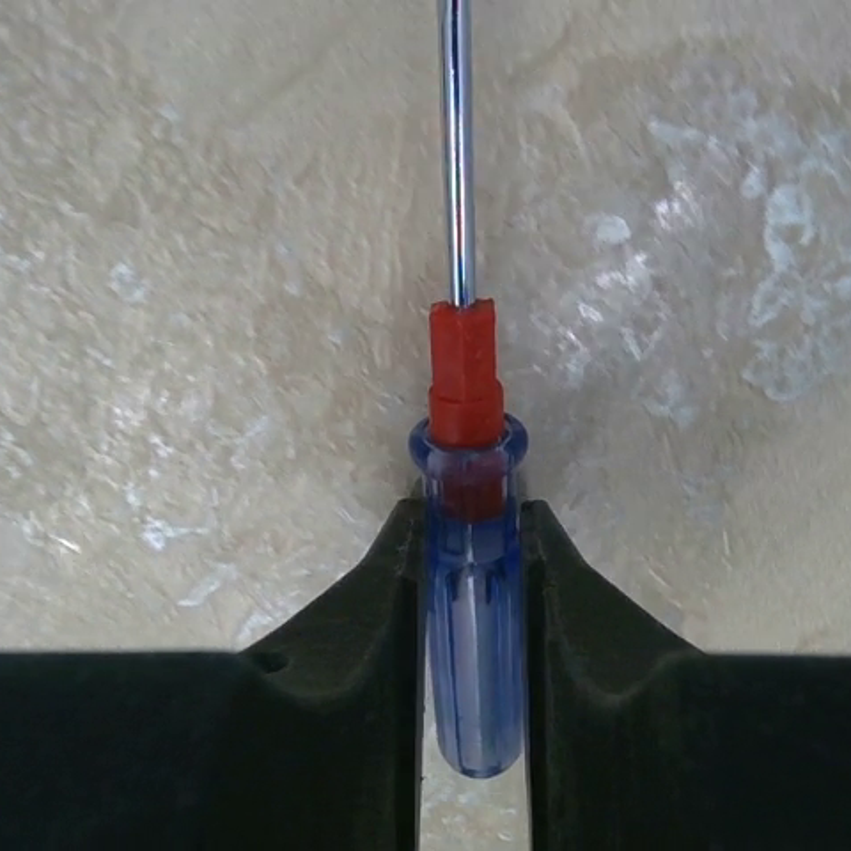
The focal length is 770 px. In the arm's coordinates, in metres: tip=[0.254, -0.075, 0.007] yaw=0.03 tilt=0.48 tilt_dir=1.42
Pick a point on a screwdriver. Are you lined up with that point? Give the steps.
Screwdriver: pixel (467, 444)
Going straight down, the gripper lands at: (475, 516)
Error right in the image ≈ -0.001 m
Error up in the image ≈ 0.021 m
Image right, in the arm's axes = (cos(yaw), sin(yaw)) = (cos(0.03), sin(0.03)) = (1.000, 0.030)
Image up, in the arm's axes = (-sin(yaw), cos(yaw)) = (-0.030, 1.000)
Move = error right * image right + error up * image up = -0.001 * (1.000, 0.030) + 0.021 * (-0.030, 1.000) = (-0.002, 0.021) m
Goal = tip + move = (0.254, -0.075) + (-0.002, 0.021) = (0.252, -0.054) m
Distance to move = sqrt((-0.002)^2 + 0.021^2) = 0.021 m
Lined up (within 0.02 m)? 0.021 >= 0.02, so no
